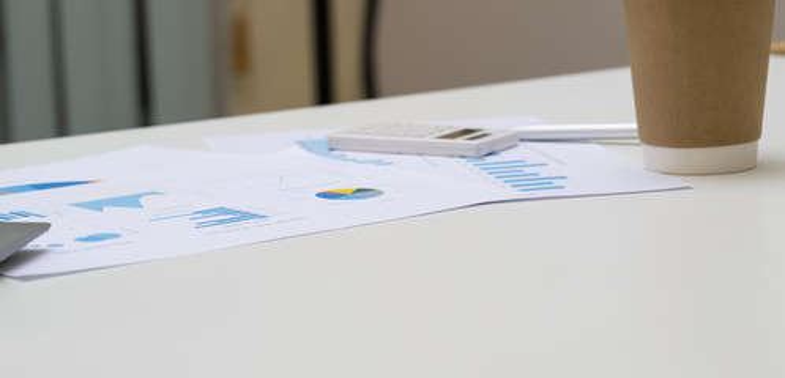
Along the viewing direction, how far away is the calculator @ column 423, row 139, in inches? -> around 34.2 in
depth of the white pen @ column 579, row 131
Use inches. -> around 34.8 in
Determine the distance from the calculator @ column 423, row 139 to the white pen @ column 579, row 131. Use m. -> around 0.093 m
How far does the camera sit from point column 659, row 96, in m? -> around 0.747 m
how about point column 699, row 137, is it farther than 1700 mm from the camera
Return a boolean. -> false
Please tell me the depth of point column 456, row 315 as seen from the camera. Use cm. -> around 57.3 cm
